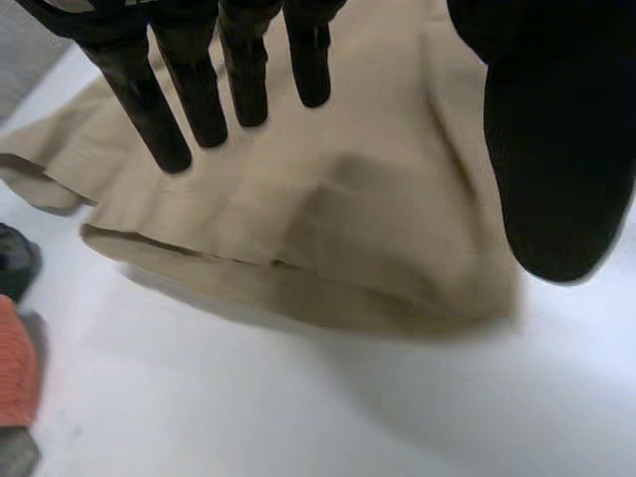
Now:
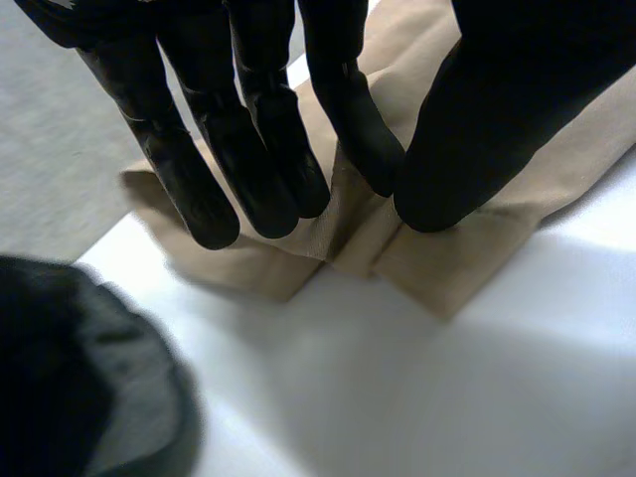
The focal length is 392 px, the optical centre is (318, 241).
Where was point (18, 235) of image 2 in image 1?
out of view
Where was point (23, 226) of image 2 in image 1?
out of view
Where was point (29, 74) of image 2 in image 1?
out of view
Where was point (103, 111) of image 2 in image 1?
out of view
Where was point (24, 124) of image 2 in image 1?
out of view
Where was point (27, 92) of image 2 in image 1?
out of view
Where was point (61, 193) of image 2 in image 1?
out of view
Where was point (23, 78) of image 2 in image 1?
out of view
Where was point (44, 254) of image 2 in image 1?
out of view
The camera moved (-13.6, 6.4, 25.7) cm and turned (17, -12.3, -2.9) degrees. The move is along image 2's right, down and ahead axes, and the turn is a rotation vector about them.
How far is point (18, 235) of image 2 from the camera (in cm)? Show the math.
Match in image 1: out of view, so can't triangulate
Depth ~ 42.8 cm
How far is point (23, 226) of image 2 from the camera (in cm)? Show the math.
Match in image 1: out of view, so can't triangulate
Depth ~ 43.0 cm
